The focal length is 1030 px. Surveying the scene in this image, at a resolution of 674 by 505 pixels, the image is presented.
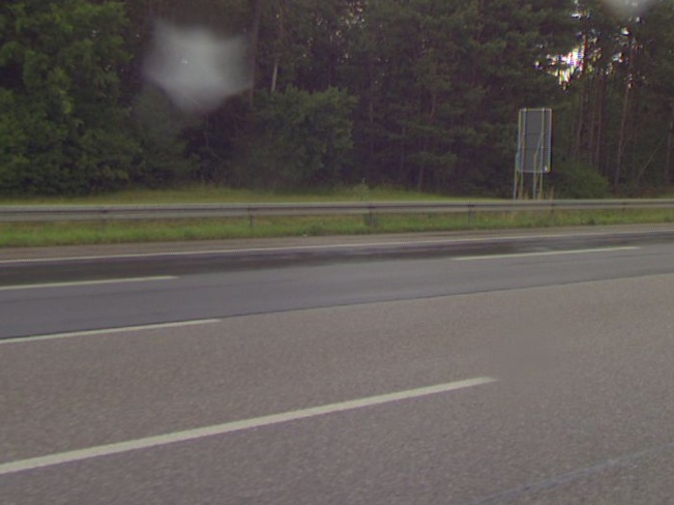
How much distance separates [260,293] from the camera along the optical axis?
41.9 ft

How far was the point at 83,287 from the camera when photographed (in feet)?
42.0

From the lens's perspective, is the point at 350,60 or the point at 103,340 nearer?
the point at 103,340

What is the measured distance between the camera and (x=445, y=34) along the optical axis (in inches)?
1734

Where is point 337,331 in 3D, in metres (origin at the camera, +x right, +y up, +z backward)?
(0.00, -0.71, -9.69)

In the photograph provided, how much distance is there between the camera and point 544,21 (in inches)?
2042

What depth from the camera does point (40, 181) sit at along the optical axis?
106 feet

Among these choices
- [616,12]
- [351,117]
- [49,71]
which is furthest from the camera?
[616,12]

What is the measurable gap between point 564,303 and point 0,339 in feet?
20.8

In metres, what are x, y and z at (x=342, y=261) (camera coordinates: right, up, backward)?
(0.09, -0.13, -17.26)

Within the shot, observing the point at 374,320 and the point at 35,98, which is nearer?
the point at 374,320

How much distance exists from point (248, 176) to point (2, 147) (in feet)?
41.6

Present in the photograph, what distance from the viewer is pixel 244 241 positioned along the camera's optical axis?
70.5 ft

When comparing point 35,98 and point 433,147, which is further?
point 433,147

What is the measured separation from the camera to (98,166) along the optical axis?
110ft

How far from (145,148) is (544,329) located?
94.9 feet

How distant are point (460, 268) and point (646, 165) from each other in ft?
165

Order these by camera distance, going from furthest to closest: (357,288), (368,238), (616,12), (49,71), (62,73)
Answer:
(616,12) → (62,73) → (49,71) → (368,238) → (357,288)

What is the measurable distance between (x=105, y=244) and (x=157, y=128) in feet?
60.8

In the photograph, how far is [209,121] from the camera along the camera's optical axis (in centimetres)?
4414

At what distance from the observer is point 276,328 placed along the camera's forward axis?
32.7ft

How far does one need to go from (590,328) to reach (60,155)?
25023mm

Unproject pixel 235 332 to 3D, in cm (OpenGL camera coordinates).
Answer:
(-95, -71, -960)
